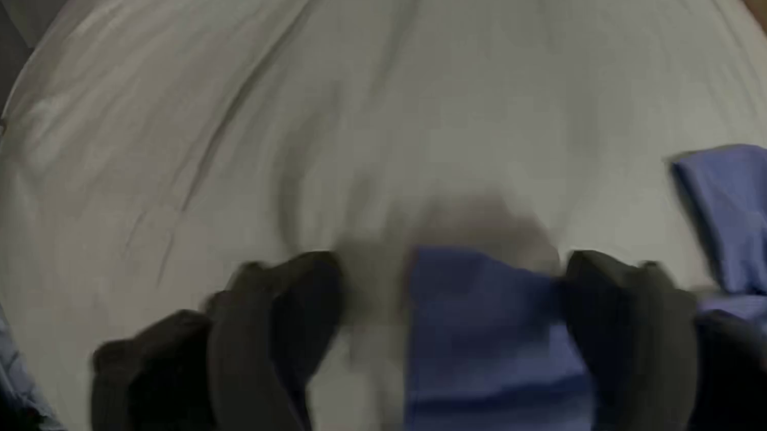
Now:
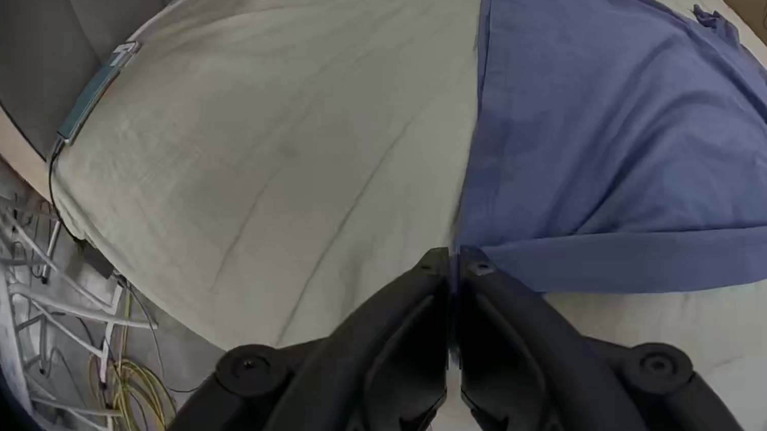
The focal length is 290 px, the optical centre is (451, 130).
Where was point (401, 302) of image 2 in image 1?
on the gripper
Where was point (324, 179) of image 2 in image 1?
out of view
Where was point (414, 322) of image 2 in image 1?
on the gripper
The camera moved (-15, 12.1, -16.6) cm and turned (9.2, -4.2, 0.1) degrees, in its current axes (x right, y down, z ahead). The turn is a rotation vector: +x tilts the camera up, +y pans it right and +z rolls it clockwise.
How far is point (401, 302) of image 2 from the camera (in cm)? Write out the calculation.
In image 1: it moves with the camera, so can't triangulate
Depth by eye ≈ 7.2 cm
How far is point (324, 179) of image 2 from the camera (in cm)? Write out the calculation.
In image 1: out of view, so can't triangulate
Depth by eye ≈ 15.5 cm
